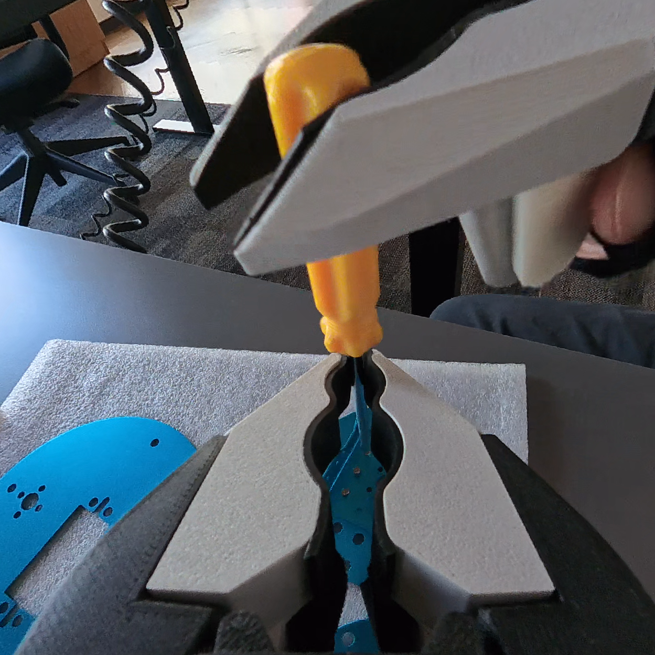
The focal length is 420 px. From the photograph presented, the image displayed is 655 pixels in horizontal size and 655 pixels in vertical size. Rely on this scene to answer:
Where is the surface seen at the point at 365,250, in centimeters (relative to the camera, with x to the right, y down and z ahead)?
(0.9, -1.5, 9.5)

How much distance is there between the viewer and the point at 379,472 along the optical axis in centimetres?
17.3

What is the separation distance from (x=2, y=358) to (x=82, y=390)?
0.077m

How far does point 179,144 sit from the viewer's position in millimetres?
2151

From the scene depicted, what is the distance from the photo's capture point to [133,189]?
502mm

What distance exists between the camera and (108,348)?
0.263m

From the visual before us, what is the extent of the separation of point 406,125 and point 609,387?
0.583 feet

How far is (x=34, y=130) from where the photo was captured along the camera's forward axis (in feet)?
8.440

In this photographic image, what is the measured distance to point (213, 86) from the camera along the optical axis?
253.2cm

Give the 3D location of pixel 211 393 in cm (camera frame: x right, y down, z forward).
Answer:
(-6.0, 3.7, 22.5)

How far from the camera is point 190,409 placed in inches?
8.68

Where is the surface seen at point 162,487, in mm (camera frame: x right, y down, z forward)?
(-32, 32, 81)

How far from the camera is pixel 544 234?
90 mm

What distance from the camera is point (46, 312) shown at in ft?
0.998
